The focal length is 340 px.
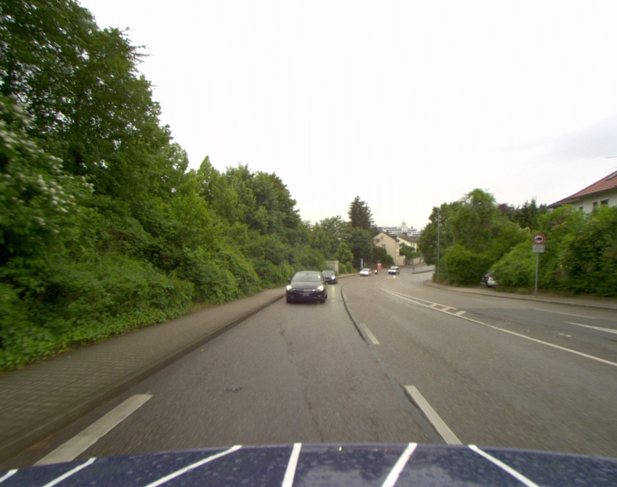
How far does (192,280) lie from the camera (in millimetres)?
12642

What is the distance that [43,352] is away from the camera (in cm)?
518

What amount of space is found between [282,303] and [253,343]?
28.6ft

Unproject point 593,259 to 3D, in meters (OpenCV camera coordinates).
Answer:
(13.97, 0.86, 17.26)

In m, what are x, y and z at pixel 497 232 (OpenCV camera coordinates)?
(20.80, -1.06, 38.82)

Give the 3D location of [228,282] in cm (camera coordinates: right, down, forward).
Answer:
(-341, 166, 1408)

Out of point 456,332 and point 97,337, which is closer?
point 97,337

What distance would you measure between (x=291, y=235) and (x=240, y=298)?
36189 mm

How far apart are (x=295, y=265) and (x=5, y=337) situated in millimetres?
29610

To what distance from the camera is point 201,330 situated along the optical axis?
320 inches

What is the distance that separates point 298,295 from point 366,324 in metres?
4.99

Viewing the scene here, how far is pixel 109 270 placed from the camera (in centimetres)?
915

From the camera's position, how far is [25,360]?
4.76m

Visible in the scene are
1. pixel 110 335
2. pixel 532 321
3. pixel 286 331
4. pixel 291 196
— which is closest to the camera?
pixel 110 335

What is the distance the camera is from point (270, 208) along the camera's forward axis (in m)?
43.9

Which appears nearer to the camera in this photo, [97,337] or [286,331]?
[97,337]

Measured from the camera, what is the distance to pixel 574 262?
18170 millimetres

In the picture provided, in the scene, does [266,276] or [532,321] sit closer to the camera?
[532,321]

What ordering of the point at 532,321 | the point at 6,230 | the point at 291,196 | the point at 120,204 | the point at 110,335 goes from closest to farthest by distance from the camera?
the point at 6,230 < the point at 110,335 < the point at 532,321 < the point at 120,204 < the point at 291,196

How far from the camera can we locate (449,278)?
129 ft

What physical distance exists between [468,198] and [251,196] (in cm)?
2440

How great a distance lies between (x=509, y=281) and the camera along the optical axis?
24549 millimetres

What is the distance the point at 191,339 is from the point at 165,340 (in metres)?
0.52
